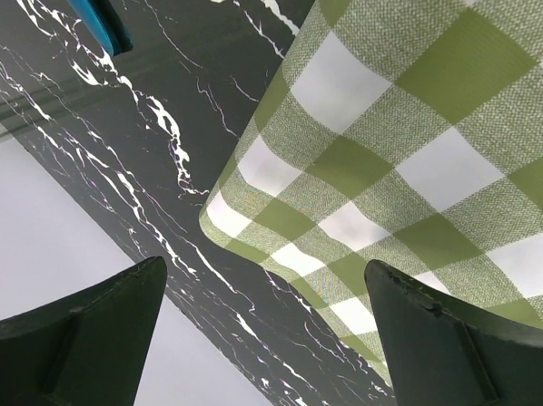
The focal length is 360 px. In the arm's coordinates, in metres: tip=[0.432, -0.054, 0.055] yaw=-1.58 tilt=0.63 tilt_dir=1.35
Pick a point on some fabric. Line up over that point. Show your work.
Fabric: pixel (399, 144)
Spot straight below the gripper: (306, 223)
Gap right in the image ≈ 0.032 m
Gap up in the image ≈ 0.054 m
Image right, in the arm's axes = (cos(yaw), sin(yaw)) = (cos(-1.58), sin(-1.58)) = (-0.009, -1.000)
Image up, in the arm's axes = (-sin(yaw), cos(yaw)) = (1.000, -0.009)
Move = gap right * image right + gap up * image up = 0.032 * (-0.009, -1.000) + 0.054 * (1.000, -0.009) = (0.054, -0.032) m
Target = tip + move = (0.432, -0.054) + (0.054, -0.032) = (0.486, -0.086) m
Distance to move = sqrt(0.054^2 + (-0.032)^2) = 0.063 m
Lined up to begin with (within 0.02 m)? 0.063 >= 0.02, so no
